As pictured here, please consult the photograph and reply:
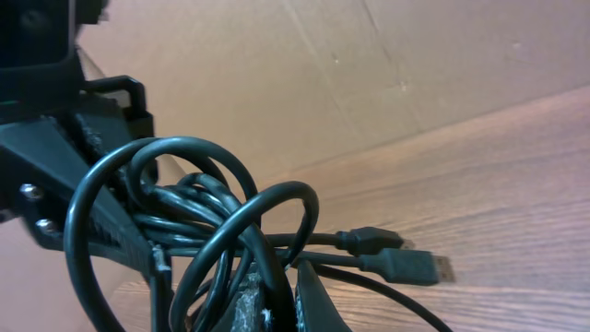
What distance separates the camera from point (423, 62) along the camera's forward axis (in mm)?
564

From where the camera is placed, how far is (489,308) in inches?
12.24

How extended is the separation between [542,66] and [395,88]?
0.239 metres

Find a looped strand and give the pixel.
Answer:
(230,217)

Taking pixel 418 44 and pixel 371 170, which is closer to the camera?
pixel 418 44

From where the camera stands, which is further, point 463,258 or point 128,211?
point 463,258

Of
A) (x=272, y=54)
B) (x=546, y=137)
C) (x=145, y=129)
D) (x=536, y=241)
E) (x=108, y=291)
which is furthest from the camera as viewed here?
(x=108, y=291)

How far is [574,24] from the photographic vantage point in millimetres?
452

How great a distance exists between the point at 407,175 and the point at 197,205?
51.6cm

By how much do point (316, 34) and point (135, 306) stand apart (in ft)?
2.542

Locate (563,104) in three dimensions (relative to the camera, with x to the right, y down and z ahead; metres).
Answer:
(0.442, -0.097, 0.483)

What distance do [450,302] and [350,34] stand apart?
48.6 centimetres

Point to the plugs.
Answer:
(405, 263)

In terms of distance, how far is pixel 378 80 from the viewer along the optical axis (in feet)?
2.031

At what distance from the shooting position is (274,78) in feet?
2.337

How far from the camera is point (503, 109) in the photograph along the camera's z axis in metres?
0.555

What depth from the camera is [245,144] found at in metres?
0.883

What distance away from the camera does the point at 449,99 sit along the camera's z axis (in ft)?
1.922

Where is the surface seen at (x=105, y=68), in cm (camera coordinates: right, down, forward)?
(-58.4, -29.9, 92.7)
